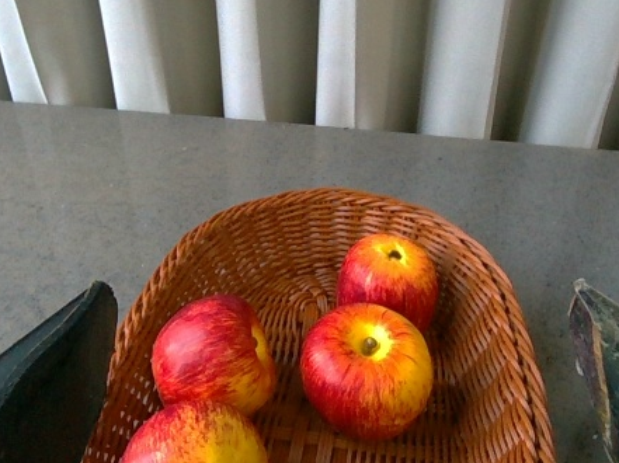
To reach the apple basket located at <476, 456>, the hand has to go right.
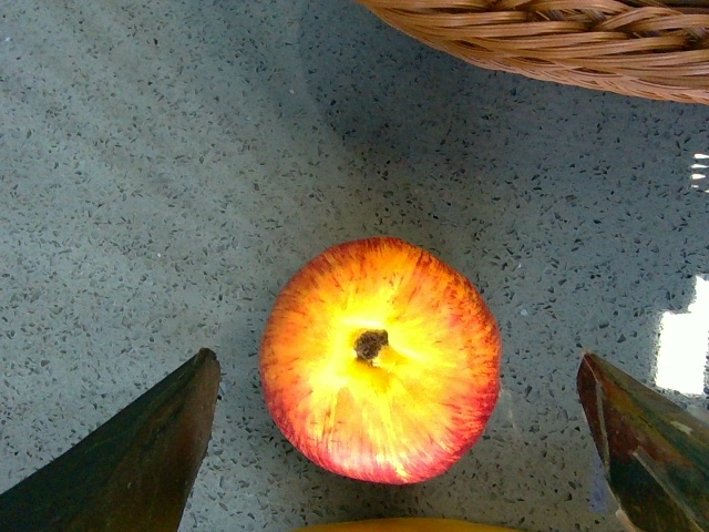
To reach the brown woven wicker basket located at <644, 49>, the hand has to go right.
